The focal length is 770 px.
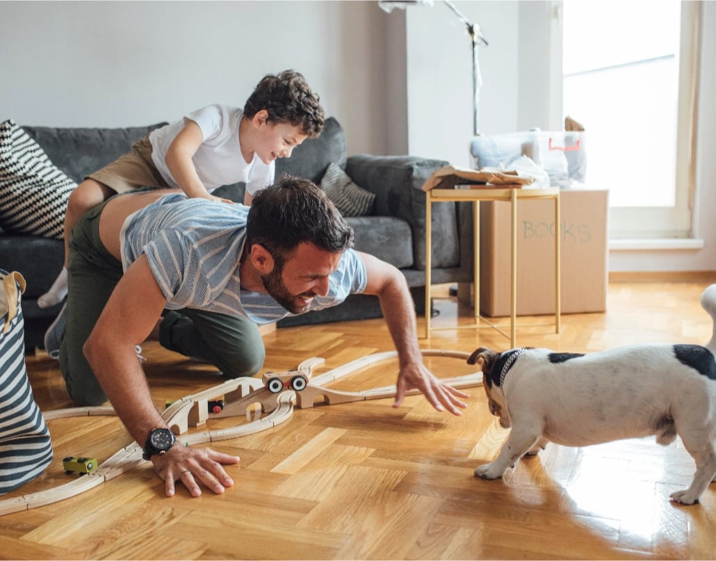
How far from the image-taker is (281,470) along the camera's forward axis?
1407 millimetres

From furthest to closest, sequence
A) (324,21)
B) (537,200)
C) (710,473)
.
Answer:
(324,21) → (537,200) → (710,473)

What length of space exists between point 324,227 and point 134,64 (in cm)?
236

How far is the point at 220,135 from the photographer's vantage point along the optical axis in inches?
84.0

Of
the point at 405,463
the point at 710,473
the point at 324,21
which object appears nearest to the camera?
the point at 710,473

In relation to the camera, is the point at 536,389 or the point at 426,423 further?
the point at 426,423

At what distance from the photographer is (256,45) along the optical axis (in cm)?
347

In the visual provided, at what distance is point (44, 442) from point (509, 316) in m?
1.87

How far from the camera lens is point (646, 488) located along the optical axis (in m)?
1.29

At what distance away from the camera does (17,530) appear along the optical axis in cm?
119

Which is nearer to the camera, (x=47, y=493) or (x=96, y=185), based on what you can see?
(x=47, y=493)

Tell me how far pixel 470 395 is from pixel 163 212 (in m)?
0.85

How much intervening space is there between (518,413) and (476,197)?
1189 mm

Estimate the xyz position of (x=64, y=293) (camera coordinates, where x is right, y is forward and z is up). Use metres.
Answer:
(-0.88, 2.29, -0.04)

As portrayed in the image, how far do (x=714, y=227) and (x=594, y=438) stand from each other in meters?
2.85

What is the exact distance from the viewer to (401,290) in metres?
1.58

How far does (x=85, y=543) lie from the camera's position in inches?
44.8

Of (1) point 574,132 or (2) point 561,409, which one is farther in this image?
(1) point 574,132

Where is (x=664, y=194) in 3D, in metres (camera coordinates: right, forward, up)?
(1.53, 3.82, 0.43)

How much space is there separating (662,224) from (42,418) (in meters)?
3.25

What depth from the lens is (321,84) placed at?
3598mm

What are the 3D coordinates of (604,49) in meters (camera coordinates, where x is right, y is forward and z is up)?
(1.21, 3.76, 1.13)

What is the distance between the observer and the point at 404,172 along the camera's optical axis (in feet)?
9.23
